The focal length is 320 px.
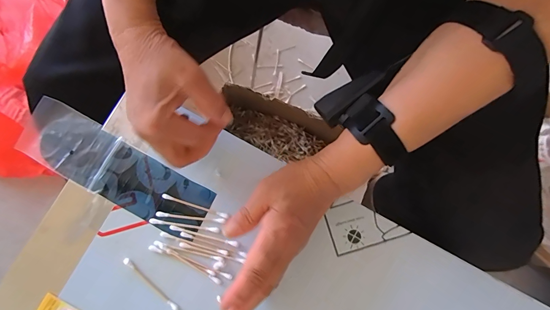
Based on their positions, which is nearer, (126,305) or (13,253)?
(126,305)

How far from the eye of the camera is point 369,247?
351 millimetres

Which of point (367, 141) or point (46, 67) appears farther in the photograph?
point (46, 67)

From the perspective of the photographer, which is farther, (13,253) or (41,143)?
(13,253)

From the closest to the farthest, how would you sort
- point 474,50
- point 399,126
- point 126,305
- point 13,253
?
point 474,50 < point 399,126 < point 126,305 < point 13,253

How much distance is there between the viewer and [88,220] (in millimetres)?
324

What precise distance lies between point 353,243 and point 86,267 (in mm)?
278

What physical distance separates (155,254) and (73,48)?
23.5 centimetres

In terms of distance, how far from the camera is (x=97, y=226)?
0.324 meters

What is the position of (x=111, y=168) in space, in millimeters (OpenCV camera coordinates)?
(-176, 14, 332)

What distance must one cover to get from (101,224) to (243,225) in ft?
0.517

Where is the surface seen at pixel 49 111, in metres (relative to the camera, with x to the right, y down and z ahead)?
(-0.242, -0.047, 0.324)

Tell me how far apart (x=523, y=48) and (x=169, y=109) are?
0.258m

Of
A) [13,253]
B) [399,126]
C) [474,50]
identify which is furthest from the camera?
[13,253]

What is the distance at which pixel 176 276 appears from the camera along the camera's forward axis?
324 millimetres

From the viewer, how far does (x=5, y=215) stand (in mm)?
745

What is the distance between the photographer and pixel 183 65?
24.7 centimetres

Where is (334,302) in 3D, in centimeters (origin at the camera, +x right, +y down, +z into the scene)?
(5.9, 15.0, 34.1)

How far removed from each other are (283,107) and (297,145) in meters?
0.118

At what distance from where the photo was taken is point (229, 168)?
1.132 ft

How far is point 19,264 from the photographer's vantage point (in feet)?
1.000

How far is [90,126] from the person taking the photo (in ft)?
1.097
